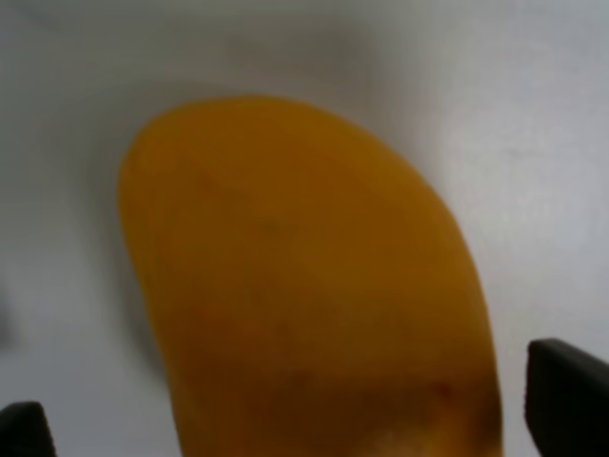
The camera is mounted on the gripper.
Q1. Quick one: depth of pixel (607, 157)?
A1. 13.5 cm

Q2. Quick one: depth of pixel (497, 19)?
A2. 12.0 cm

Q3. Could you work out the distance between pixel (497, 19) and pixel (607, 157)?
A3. 4.3 cm

